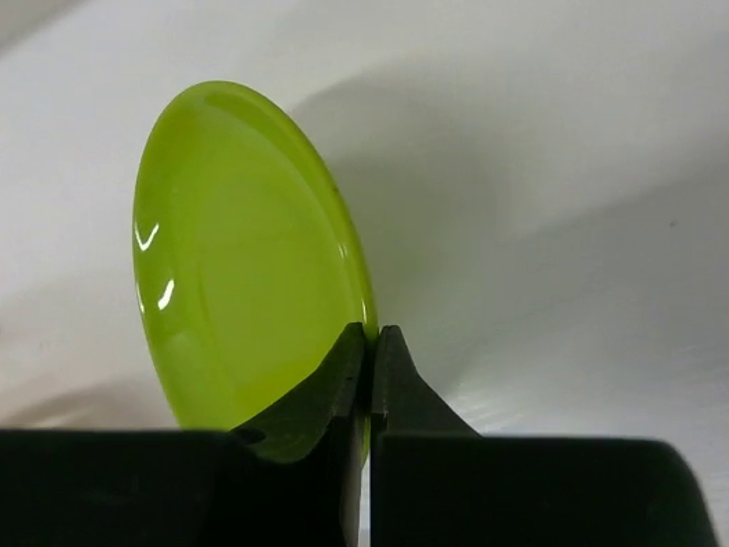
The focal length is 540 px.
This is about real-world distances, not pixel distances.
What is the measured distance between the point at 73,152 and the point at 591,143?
0.257 m

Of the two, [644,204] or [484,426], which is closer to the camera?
[644,204]

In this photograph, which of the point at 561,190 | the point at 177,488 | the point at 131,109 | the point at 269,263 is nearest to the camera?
the point at 177,488

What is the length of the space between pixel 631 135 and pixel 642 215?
3.0 cm

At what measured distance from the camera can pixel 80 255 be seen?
0.971 ft

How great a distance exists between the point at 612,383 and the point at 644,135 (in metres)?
0.096

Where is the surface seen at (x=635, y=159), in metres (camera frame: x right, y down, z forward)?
(0.103, -0.043, 0.197)

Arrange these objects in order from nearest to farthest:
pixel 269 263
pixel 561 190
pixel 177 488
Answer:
pixel 177 488, pixel 269 263, pixel 561 190

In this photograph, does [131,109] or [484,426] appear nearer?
[484,426]

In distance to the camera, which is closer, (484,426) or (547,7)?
(547,7)

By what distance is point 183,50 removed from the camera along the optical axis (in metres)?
0.263

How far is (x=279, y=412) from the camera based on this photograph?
86mm

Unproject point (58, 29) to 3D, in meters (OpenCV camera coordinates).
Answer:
(-0.160, -0.128, 0.288)

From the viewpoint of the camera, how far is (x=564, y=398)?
0.702 feet

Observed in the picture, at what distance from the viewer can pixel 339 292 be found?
165 millimetres

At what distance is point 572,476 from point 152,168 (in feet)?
0.683

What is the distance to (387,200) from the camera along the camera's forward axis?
23.3 centimetres

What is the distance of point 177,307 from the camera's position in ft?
0.743

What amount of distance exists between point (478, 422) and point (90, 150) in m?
0.238

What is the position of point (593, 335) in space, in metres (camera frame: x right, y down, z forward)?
(0.090, 0.024, 0.208)

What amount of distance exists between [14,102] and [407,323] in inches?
9.80

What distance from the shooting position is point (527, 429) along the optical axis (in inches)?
8.68

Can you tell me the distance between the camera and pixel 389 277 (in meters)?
0.236
